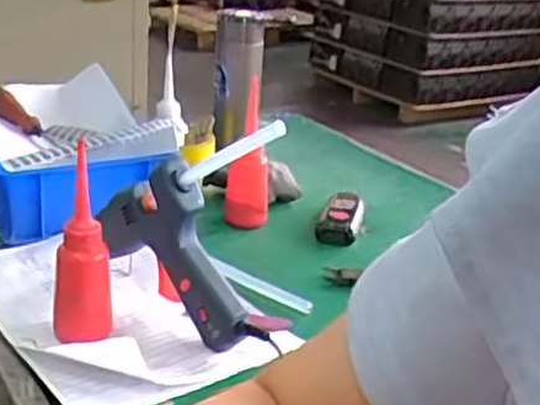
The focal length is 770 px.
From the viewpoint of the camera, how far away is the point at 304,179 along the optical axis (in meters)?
1.040

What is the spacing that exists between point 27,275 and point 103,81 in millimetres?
433

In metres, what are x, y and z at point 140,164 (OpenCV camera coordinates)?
(-0.142, -0.042, 0.845)

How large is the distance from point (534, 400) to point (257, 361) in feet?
1.383

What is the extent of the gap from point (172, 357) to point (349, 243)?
12.02 inches

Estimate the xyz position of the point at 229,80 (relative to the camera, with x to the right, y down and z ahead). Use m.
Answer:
(-0.055, -0.165, 1.050)

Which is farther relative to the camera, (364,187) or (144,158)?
(364,187)

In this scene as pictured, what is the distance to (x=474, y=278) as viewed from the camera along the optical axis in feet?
0.767

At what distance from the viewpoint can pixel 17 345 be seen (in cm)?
62.9

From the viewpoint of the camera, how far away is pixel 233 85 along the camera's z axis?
1063mm

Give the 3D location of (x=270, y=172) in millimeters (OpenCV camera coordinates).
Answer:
(0, -36, 936)

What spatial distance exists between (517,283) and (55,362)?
17.55 inches

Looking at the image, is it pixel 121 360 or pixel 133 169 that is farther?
pixel 133 169

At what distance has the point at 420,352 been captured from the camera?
282 millimetres

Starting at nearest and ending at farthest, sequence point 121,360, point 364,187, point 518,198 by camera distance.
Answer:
point 518,198 → point 121,360 → point 364,187

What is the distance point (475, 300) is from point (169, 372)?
0.412 m

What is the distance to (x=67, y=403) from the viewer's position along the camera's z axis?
1.883 ft

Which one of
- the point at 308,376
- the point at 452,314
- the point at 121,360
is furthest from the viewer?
the point at 121,360

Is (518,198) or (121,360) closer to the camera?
(518,198)

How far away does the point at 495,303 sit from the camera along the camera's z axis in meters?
0.235

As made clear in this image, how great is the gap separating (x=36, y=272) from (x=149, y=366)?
0.681 ft

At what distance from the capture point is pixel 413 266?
0.967 ft

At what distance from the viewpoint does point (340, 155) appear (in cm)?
114.0
